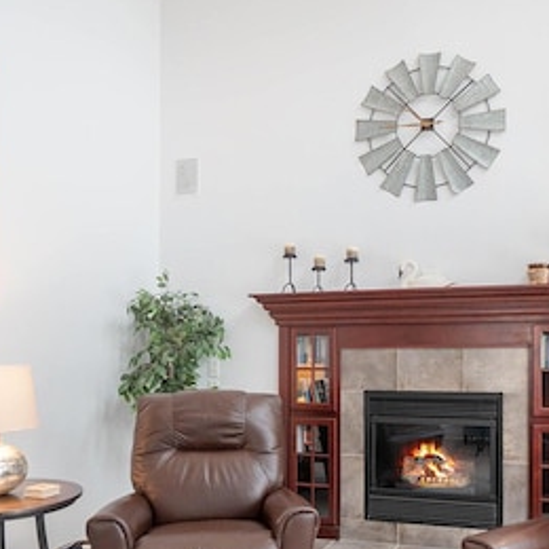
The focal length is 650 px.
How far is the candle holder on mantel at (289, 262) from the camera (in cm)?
458.2
